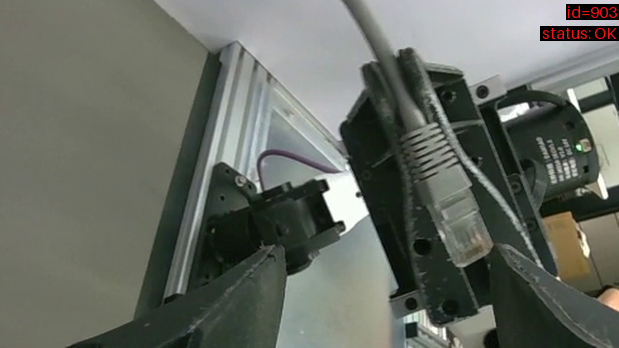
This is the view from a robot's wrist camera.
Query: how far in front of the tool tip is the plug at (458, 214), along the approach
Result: 0.3in
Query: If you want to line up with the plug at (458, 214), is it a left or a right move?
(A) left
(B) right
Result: B
